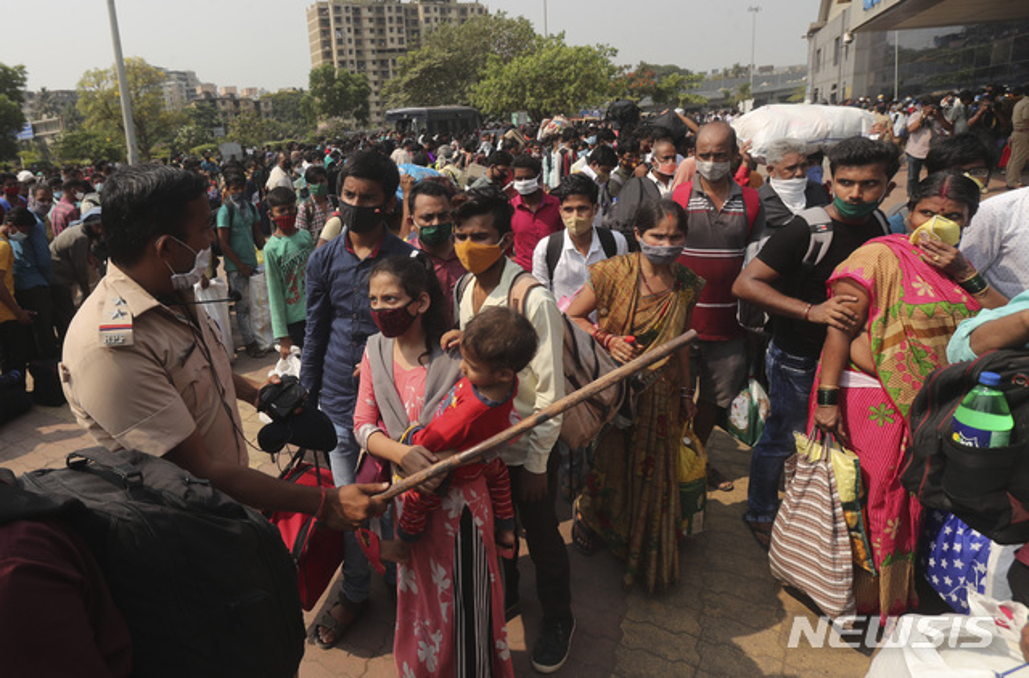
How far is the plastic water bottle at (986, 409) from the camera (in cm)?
184.4
